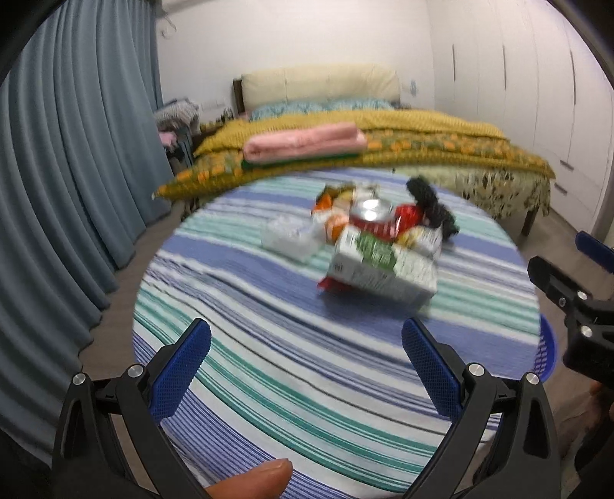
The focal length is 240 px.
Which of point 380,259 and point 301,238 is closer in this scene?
point 380,259

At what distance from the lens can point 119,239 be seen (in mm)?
1101

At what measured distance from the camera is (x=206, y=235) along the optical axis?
0.41 metres

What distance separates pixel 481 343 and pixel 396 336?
0.10 meters

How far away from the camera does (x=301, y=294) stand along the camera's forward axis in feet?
0.93

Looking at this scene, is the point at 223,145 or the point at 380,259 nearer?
the point at 380,259

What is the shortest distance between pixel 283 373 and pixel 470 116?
2826mm

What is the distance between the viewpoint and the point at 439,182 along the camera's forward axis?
0.67m

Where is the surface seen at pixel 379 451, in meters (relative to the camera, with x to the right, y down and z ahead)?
(0.060, 0.159, 0.137)

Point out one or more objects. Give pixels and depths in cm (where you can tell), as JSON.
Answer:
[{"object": "folded pink blanket", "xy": [303, 144], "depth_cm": 57.0}, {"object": "striped cloth", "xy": [268, 345], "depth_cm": 23.2}, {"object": "bed", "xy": [383, 153], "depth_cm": 63.6}, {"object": "red drink can", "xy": [370, 217], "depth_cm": 27.6}, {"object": "blue mesh bin", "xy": [547, 349]}]

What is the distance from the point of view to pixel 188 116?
1770 mm

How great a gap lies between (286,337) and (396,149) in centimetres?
65.1

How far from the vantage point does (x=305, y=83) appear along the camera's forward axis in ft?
6.04

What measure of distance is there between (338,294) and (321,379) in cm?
10.7

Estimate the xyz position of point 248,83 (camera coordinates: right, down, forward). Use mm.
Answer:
(-570, -1709, 1810)

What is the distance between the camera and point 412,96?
2152 millimetres

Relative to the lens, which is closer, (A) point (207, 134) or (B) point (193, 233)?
(B) point (193, 233)

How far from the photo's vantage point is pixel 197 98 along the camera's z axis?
191.2cm
